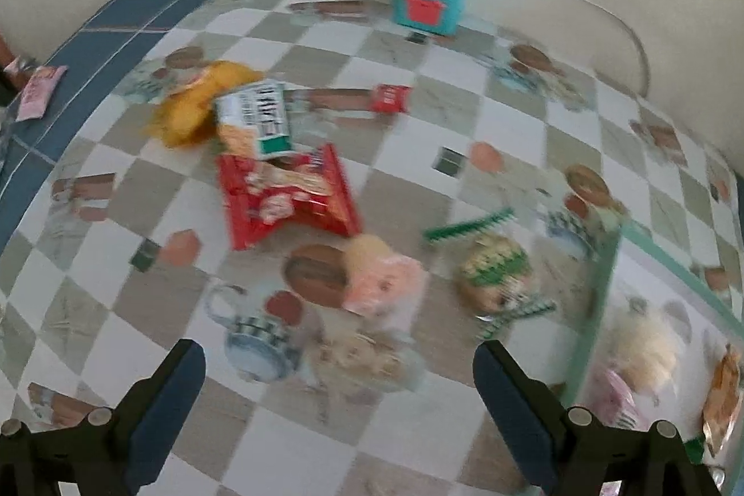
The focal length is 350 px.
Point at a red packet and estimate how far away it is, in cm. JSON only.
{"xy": [308, 190], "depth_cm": 20.9}
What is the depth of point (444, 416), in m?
0.190
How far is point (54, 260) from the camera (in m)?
0.238
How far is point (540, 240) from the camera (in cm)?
23.0
